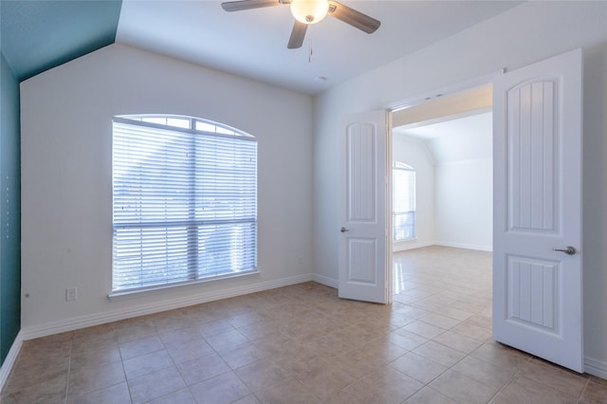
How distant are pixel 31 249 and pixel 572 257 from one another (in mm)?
4558

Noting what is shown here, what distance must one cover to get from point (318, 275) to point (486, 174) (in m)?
5.66

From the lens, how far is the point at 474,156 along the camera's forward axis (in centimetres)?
761

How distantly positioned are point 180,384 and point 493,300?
2.66m

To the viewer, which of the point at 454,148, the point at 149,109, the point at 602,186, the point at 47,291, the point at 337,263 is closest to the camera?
the point at 602,186

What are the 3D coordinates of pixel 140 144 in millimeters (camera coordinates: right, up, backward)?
(-1828, 645, -3268)

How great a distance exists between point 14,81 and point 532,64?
4408 mm

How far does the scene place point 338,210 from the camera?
14.0 feet

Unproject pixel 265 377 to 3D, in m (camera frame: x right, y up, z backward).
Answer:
(-0.28, -1.28, -2.12)

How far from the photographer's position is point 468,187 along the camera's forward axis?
787cm

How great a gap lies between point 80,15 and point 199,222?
2.24 metres

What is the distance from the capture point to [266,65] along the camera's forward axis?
3.65 meters

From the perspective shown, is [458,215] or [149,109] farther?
[458,215]

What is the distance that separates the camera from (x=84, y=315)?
2959 millimetres

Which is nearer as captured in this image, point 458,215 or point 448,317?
point 448,317

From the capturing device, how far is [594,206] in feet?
7.17

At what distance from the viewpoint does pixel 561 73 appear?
220 centimetres

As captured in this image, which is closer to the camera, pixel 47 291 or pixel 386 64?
pixel 47 291

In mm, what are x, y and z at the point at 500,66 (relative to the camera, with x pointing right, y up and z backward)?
(1795, 1233, -2652)

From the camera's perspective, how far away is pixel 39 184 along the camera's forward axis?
9.05 ft

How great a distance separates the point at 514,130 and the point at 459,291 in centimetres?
255

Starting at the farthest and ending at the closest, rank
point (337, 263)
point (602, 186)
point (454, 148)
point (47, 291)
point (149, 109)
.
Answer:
point (454, 148)
point (337, 263)
point (149, 109)
point (47, 291)
point (602, 186)

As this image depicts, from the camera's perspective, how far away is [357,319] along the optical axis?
3164mm
